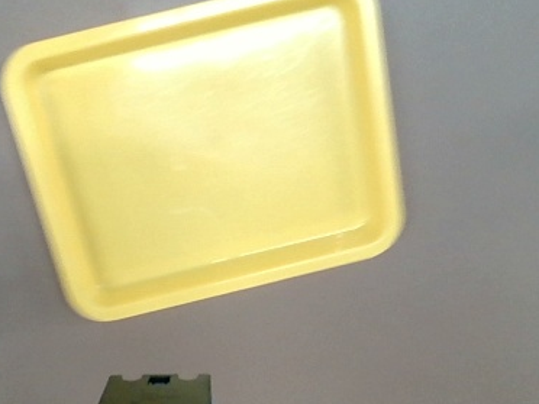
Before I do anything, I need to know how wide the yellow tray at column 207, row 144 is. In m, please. 0.335 m
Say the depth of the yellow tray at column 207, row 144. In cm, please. 53.3 cm
